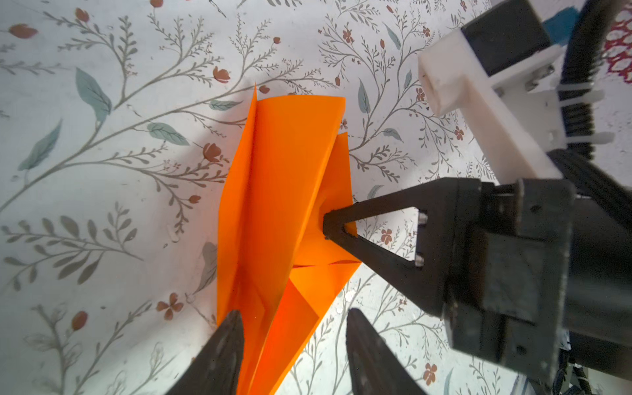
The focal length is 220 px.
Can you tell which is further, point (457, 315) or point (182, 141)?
point (182, 141)

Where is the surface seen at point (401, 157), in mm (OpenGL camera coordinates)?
(106, 36, -225)

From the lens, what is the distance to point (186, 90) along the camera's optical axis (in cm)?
14.4

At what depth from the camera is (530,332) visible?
7.6cm

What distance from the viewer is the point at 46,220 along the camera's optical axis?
0.352 ft

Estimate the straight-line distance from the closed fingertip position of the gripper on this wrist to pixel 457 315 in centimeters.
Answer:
6.6

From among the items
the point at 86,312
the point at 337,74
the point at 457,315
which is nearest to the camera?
the point at 457,315

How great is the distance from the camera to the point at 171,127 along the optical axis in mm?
137

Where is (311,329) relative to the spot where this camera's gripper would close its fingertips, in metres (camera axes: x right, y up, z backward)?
(0.010, -0.028, -0.044)

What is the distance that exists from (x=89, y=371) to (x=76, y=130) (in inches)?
4.49

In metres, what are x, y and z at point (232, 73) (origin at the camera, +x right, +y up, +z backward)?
(-0.046, 0.082, -0.159)

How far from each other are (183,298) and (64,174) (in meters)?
0.09

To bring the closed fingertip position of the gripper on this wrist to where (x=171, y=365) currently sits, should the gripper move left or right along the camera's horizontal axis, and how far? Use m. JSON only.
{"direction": "left", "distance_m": 0.067}

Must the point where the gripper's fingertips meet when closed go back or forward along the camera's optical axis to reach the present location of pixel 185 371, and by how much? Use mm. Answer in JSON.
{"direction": "back", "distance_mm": 30}

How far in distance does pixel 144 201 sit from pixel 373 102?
20.7 centimetres

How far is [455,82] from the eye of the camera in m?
0.11

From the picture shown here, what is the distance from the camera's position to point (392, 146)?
22.2 centimetres

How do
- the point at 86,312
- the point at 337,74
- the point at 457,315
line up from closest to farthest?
the point at 457,315 → the point at 86,312 → the point at 337,74

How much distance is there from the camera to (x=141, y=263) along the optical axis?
12.1 centimetres

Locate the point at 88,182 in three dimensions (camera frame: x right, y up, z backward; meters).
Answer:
(-0.110, 0.007, -0.116)

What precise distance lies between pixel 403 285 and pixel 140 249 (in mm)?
145

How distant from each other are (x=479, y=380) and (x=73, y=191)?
0.37 m

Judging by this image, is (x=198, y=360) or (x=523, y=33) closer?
(x=198, y=360)

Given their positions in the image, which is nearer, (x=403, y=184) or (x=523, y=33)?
(x=523, y=33)

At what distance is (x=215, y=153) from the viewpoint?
0.480ft

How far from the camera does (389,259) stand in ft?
0.43
